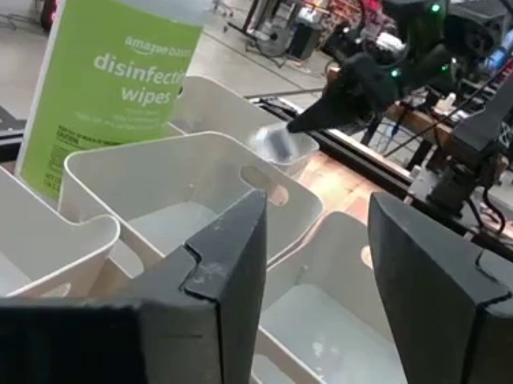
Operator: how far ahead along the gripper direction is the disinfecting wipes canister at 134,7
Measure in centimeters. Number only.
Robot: 21.4
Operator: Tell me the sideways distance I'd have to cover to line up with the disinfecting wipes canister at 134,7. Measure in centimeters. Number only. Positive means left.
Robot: +11.0
